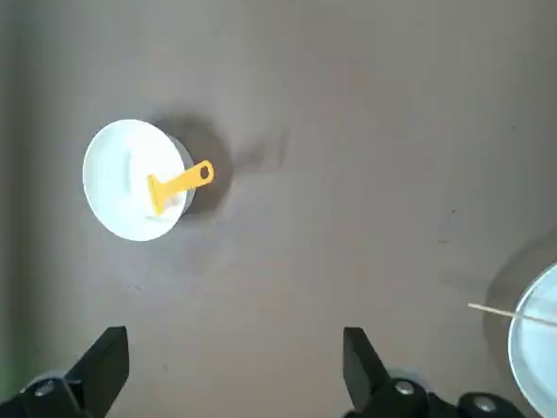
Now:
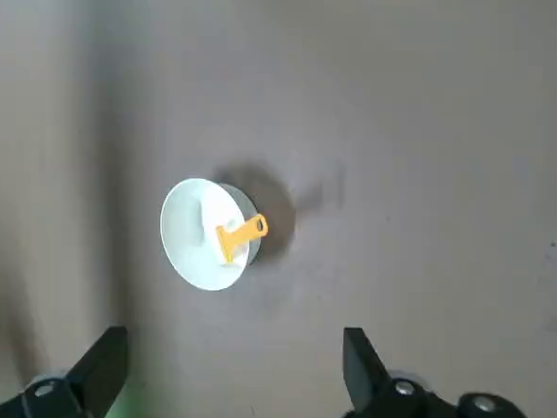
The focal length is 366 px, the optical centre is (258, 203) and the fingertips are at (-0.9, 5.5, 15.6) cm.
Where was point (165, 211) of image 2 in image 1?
[90, 153]
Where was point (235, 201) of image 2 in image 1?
[176, 147]
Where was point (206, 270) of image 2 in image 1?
[131, 220]
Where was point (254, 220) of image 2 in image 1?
[198, 167]
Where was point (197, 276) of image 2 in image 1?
[120, 225]
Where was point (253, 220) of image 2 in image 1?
[197, 167]
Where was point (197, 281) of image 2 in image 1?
[120, 230]
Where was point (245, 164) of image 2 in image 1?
[186, 112]
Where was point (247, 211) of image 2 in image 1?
[186, 160]
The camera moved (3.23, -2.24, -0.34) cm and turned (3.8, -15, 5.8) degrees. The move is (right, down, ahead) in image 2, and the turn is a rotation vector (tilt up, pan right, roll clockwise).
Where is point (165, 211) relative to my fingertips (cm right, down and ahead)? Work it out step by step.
Match in image 1: (90, 153)
Lens distortion: small
With the camera's turn undone = (90, 153) rotated by (-3.8, 15, -5.8) degrees = (194, 192)
Disparity in x = 194 - 165 = 29 px
Pixels from centre = 194 - 258 = -64 px
Depth = (focal length * move right - pixels from centre * move ahead) / disparity = (366 * 3.23 - (-64) * (-0.34)) / 29 = (1182.18 - 21.76) / 29 = 1160.42 / 29 = 40.0 cm
Right of the camera = (x - centre x) * depth / focal length = (165 - 258) * 40.0 / 366 = -10.2 cm
Down from the camera = (y - centre y) * depth / focal length = (211 - 203) * 40.0 / 366 = 0.9 cm
Offset = (right, down, depth) - fingertips = (-10.2, 0.9, 40.0) - (-0.9, 5.5, 15.6) = (-9.3, -4.6, 24.4) cm
Between the fingers? no
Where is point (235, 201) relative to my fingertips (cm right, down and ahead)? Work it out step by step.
Match in image 1: (176, 147)
Lens distortion: small
With the camera's turn undone = (176, 147) rotated by (-3.8, 15, -5.8) degrees = (269, 176)
Disparity in x = 269 - 235 = 34 px
Pixels from centre = 269 - 258 = 11 px
Depth = (focal length * move right - pixels from centre * move ahead) / disparity = (366 * 3.23 - 11 * (-0.34)) / 34 = (1182.18 - (-3.74)) / 34 = 1185.92 / 34 = 34.9 cm
Right of the camera = (x - centre x) * depth / focal length = (235 - 258) * 34.9 / 366 = -2.2 cm
Down from the camera = (y - centre y) * depth / focal length = (201 - 203) * 34.9 / 366 = -0.2 cm
Offset = (right, down, depth) - fingertips = (-2.2, -0.2, 34.9) - (-0.9, 5.5, 15.6) = (-1.3, -5.7, 19.3) cm
Between the fingers? no
